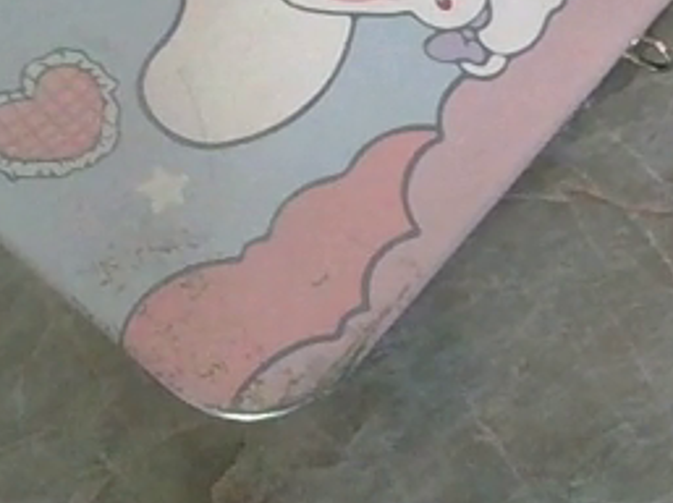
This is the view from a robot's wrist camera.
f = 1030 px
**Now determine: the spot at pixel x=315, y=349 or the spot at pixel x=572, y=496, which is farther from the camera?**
The spot at pixel x=572, y=496.

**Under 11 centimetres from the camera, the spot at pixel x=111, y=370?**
No.

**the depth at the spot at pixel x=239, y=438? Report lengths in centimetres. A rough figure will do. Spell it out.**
Twenty-one centimetres.

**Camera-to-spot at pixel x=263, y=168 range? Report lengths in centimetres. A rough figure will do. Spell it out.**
Fourteen centimetres.

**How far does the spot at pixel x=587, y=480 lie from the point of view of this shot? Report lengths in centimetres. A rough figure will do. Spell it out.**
Twenty centimetres.

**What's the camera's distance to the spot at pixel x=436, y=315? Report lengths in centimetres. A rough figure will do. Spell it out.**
Twenty-one centimetres.

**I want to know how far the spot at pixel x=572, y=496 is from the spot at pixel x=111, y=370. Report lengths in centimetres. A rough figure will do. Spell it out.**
Nine centimetres.

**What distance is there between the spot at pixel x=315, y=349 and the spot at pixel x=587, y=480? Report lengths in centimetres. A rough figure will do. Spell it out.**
Nine centimetres.

